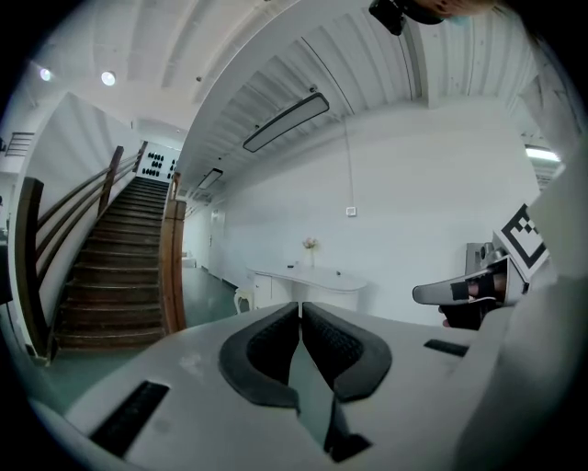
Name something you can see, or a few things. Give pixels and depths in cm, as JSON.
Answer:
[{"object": "table", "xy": [308, 275], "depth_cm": 109.8}]

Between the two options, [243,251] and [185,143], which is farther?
[243,251]

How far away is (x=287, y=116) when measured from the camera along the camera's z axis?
3.607 feet

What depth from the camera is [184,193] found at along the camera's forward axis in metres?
3.505

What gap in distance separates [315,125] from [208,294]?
3.245 metres

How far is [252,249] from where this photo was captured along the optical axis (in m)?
2.283

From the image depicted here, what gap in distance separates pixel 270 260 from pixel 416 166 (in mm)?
2025

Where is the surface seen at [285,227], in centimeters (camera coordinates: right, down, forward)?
(-14.4, -10.3, 183.7)

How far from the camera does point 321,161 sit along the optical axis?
1.560 m

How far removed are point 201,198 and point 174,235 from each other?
12.864 ft

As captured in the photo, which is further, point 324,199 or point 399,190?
point 324,199

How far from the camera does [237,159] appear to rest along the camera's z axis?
7.819 ft

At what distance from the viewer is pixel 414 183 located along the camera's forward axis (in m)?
0.937

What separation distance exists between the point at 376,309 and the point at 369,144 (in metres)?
1.613

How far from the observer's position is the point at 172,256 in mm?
859

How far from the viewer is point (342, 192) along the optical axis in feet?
4.494

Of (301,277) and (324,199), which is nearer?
(301,277)

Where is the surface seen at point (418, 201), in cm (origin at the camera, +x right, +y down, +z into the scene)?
(102.0, -28.7, 92.0)
